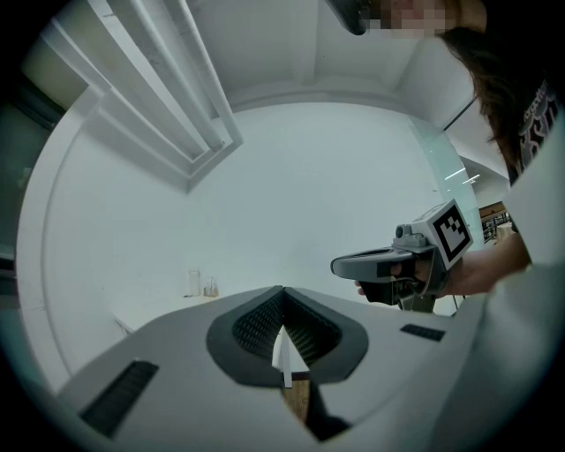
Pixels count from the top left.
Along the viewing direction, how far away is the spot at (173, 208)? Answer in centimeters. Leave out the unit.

83.3

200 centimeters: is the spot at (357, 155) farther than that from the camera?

nope

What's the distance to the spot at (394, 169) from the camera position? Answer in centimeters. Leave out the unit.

90.1

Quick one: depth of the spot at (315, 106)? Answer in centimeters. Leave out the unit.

107.5

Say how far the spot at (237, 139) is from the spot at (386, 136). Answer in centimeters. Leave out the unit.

140.1

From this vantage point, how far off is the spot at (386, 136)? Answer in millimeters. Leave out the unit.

965

